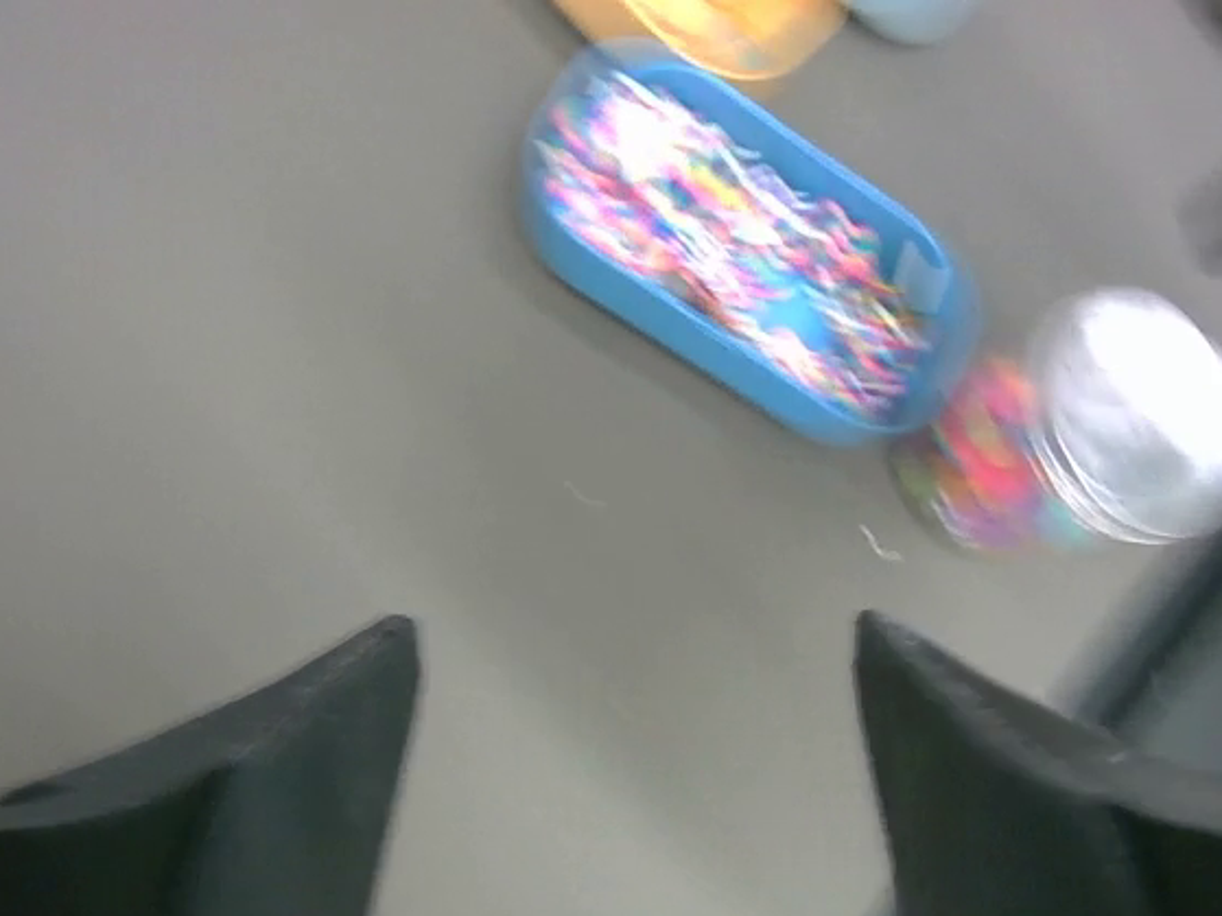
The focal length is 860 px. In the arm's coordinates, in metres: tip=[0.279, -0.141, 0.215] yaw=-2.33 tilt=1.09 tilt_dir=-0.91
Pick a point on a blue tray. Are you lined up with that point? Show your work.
Blue tray: pixel (934, 285)
Spot straight below the gripper: (498, 669)
Gap right in the image ≈ 0.185 m
Gap up in the image ≈ 0.170 m
Image right, in the arm's axes = (cos(yaw), sin(yaw)) = (cos(-2.33), sin(-2.33)) = (-0.688, -0.725)
Image up, in the arm's axes = (-sin(yaw), cos(yaw)) = (0.725, -0.688)
Move = gap right × image right + gap up × image up = 0.185 × (-0.688, -0.725) + 0.170 × (0.725, -0.688) = (-0.004, -0.251) m
Target = tip + move = (0.279, -0.141) + (-0.004, -0.251) = (0.275, -0.392) m
Distance to move = √((-0.004)² + (-0.251)²) = 0.251 m
Lined up (within 0.02 m)? 0.251 ≥ 0.02, so no
